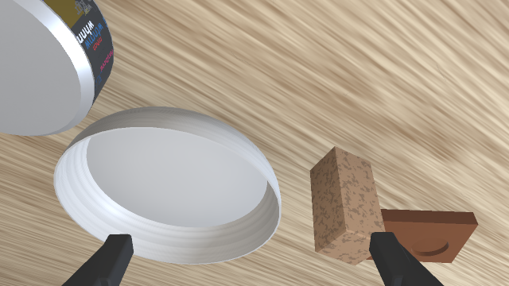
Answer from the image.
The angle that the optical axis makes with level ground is 46°.
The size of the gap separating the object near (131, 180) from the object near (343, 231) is 0.7 inches.
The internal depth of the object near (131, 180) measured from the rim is 1.0 inches.
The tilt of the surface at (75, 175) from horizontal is 65°.
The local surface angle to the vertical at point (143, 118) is 4°.
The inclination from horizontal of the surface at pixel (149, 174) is 0°.
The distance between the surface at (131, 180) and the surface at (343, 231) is 5.7 inches.
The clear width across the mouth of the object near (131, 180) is 5.3 inches.
